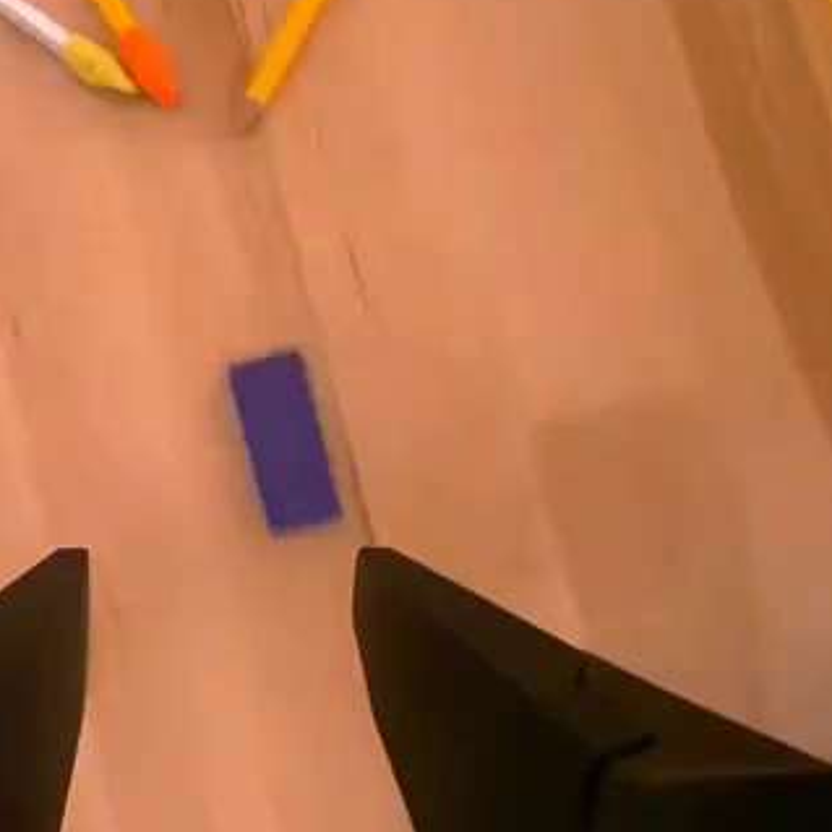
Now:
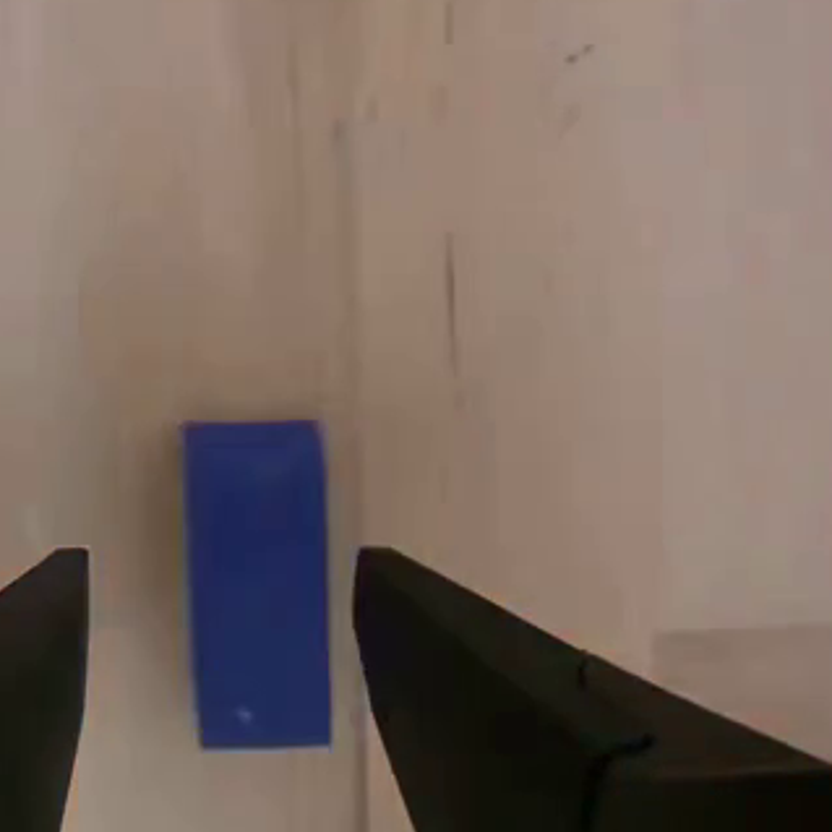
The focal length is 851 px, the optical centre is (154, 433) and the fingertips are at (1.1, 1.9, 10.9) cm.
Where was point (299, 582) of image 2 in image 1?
[304, 431]
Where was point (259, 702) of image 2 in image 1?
[297, 498]
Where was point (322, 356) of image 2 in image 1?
[293, 318]
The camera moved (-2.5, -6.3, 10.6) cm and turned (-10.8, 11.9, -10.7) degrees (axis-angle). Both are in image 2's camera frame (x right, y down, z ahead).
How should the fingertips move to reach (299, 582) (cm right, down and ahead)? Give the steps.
Same point in image 1: (304, 431)
Lens distortion: small
Without the rotation = (304, 431) rotated by (10.8, -11.9, 10.7) degrees = (140, 282)
Shift in y = 282 - 582 = -300 px
Pixels from centre = 282 - 433 = -151 px
Depth = (focal length * move down - pixels from centre * move ahead) / shift = (851 * (-6.3) - (-151) * 10.6) / (-300) = (-5361.3 - (-1600.6)) / (-300) = -3760.7 / (-300) = 12.5 cm
Right of the camera = (x - centre x) * depth / focal length = (299 - 154) * 12.5 / 851 = 2.1 cm
Down from the camera = (y - centre y) * depth / focal length = (582 - 433) * 12.5 / 851 = 2.2 cm
From the fingertips = (right, down, depth) - fingertips = (2.1, 2.2, 12.5) - (1.1, 1.9, 10.9) = (1.0, 0.3, 1.6) cm
Would the fingertips close on that exact spot? maybe
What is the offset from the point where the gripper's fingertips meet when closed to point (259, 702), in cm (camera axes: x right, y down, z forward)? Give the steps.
Same point in image 1: (297, 498)
Lens distortion: small
Without the rotation = (297, 498) rotated by (10.8, -11.9, 10.7) degrees = (120, 346)
Shift in y = 346 - 702 = -356 px
Pixels from centre = 346 - 433 = -87 px
Depth = (focal length * move down - pixels from centre * move ahead) / shift = (851 * (-6.3) - (-87) * 10.6) / (-356) = (-5361.3 - (-922.2)) / (-356) = -4439.1 / (-356) = 12.5 cm
Right of the camera = (x - centre x) * depth / focal length = (259 - 154) * 12.5 / 851 = 1.5 cm
Down from the camera = (y - centre y) * depth / focal length = (702 - 433) * 12.5 / 851 = 4.0 cm
From the fingertips = (right, down, depth) - fingertips = (1.5, 4.0, 12.5) - (1.1, 1.9, 10.9) = (0.4, 2.1, 1.6) cm
Would the fingertips close on that exact spot? no
